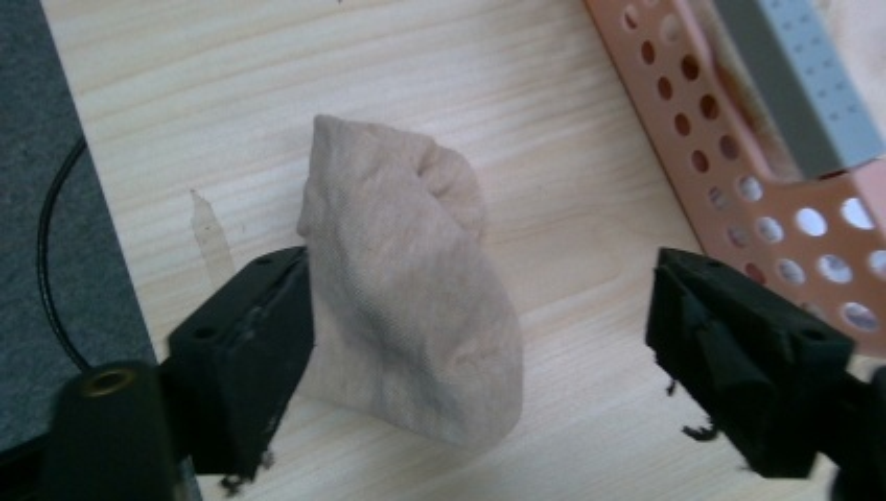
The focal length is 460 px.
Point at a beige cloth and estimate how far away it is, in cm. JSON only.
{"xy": [416, 360], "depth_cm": 13.0}
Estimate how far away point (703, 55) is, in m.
0.141
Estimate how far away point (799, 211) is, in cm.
13.3
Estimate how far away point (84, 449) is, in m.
0.051
